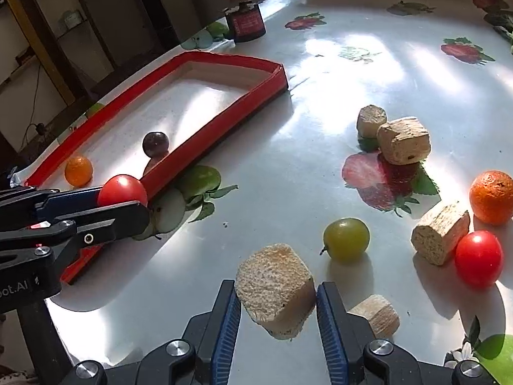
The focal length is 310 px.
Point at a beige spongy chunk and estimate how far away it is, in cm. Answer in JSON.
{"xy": [275, 286], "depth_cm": 10.8}
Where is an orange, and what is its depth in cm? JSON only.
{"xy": [492, 191], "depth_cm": 15.8}
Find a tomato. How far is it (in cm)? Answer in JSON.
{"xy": [478, 253], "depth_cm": 14.1}
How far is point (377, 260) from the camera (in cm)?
18.2
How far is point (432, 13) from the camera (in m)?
0.411
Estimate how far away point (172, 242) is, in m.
0.228
